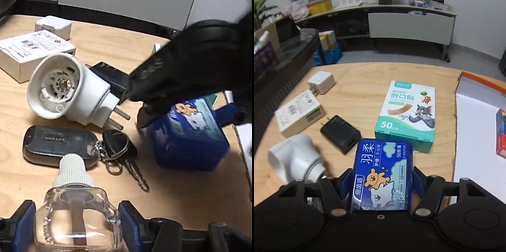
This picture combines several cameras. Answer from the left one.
> Is the surface at <9, 180> less than 7 centimeters from the camera? Reply YES or NO.
NO
> How far off is the surface at <7, 128> from the surface at <114, 197>?
Roughly 10.3 centimeters
> Out of the surface at <114, 197> and the surface at <88, 198>, which is closer in?
The surface at <88, 198>
> Which lies at a shorter distance from the camera: the surface at <125, 133> or the surface at <113, 176>?
The surface at <113, 176>
> What's the depth of the surface at <7, 128> in this frame?
Roughly 21.0 centimeters
> Can you tell how far the surface at <28, 108> is from the camera?
Roughly 23.5 centimeters
